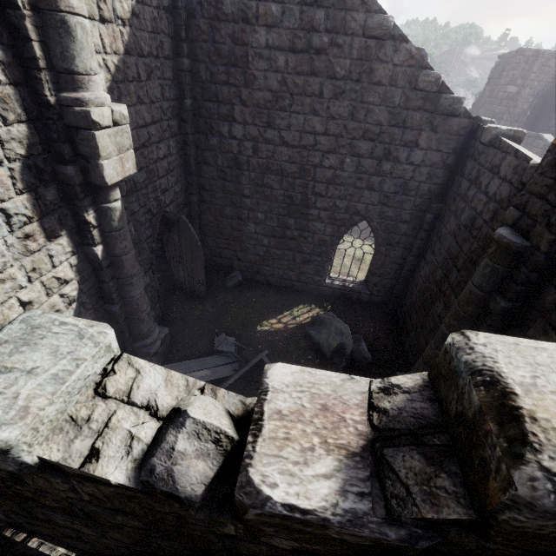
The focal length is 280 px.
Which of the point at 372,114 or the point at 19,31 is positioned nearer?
the point at 19,31

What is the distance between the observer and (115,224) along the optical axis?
5980mm

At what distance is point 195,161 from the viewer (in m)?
9.64

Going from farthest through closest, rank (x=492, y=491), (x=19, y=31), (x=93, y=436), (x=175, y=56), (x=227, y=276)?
(x=227, y=276)
(x=175, y=56)
(x=19, y=31)
(x=93, y=436)
(x=492, y=491)

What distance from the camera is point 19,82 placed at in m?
4.16

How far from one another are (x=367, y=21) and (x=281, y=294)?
8.98 metres

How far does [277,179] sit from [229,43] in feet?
12.8

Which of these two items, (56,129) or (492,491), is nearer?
(492,491)

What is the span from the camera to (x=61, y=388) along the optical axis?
1.63 m

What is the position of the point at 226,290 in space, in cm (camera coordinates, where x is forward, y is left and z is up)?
(1160, 216, -53)

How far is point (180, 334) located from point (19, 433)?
8576mm

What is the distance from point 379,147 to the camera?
8.60 metres

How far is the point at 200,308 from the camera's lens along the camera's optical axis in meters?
10.6

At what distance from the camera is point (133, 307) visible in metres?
7.23

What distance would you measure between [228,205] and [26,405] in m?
9.66

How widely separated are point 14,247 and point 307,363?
7.81 metres

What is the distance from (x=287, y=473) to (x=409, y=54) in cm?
970

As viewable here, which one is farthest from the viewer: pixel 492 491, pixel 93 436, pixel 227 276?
pixel 227 276

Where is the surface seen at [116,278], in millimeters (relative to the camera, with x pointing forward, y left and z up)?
(6629, 3843, -10)

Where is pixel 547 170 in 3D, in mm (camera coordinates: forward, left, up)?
(4707, -4567, 1817)

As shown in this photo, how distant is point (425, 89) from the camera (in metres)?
7.62

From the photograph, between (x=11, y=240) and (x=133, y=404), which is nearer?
(x=133, y=404)

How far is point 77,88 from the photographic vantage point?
4531 millimetres
